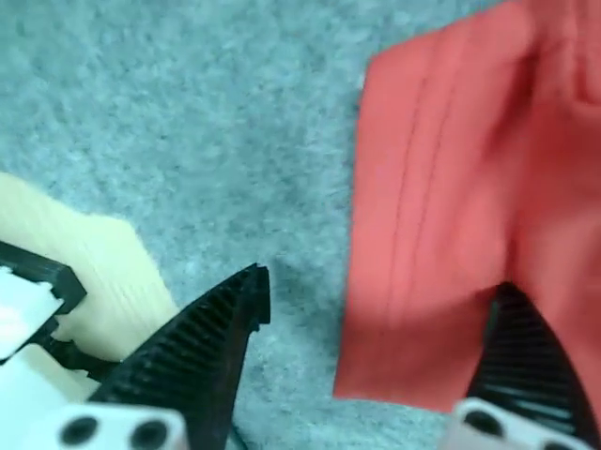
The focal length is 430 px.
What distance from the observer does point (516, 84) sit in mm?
83

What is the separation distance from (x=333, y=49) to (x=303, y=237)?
47mm

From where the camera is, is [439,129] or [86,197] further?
[86,197]

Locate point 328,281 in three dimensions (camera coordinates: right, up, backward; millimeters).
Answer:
(9, -17, -118)

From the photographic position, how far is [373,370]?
136 millimetres

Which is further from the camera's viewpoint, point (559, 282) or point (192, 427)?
point (559, 282)

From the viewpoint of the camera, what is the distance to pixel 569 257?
3.86 inches

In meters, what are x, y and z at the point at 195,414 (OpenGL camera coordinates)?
(-0.019, -0.037, -0.081)

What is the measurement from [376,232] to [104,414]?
0.069 meters

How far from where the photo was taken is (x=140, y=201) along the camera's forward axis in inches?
4.51

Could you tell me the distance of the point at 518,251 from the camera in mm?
104

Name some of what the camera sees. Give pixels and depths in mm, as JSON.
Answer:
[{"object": "red shirt", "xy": [451, 187], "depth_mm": 97}]

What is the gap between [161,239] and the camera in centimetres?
12.1

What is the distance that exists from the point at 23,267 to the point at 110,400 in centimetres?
7.4

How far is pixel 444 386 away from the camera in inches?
5.14

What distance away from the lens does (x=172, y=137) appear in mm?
100

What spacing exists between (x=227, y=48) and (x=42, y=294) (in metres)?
0.100
